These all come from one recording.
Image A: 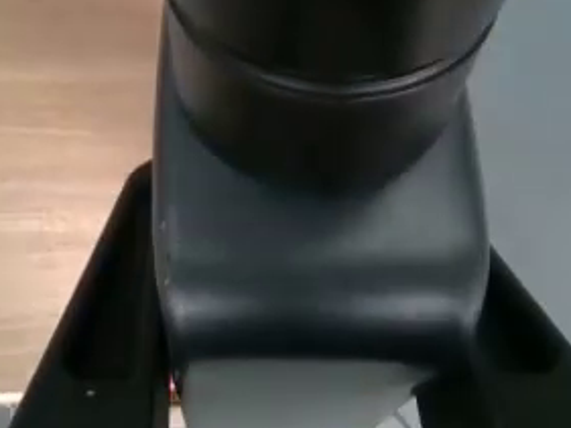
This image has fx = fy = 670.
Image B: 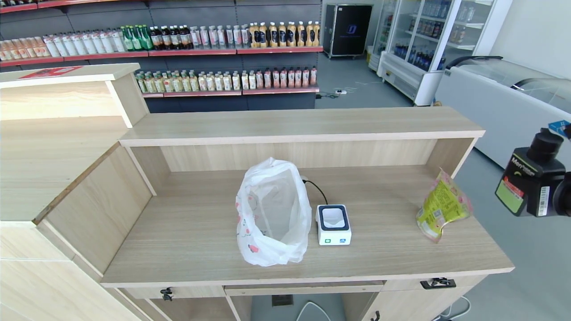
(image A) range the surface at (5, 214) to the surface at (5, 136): 0.07 m
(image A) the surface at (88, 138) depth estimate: 0.54 m
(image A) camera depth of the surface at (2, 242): 0.49 m
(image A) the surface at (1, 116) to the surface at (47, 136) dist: 0.04 m
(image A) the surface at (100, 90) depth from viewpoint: 0.56 m
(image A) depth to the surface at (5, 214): 0.50 m
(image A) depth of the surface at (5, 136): 0.52 m
